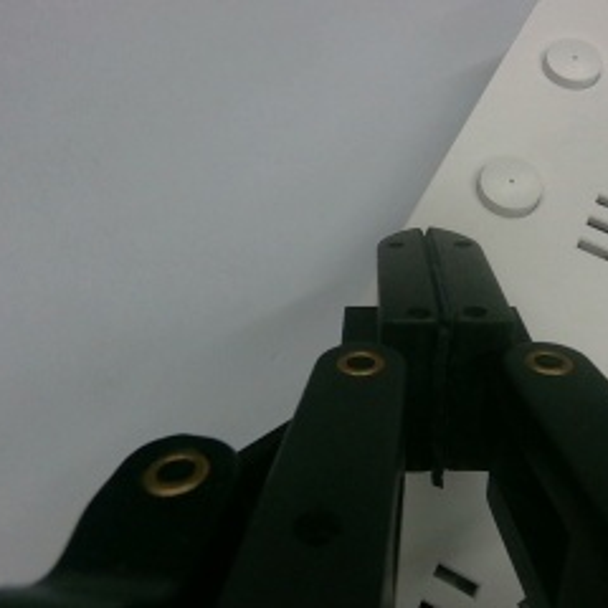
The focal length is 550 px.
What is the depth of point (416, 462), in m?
0.086
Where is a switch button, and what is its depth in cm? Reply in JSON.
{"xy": [510, 188], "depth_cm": 12.1}
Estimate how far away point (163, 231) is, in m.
0.156
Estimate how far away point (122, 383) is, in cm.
13.8
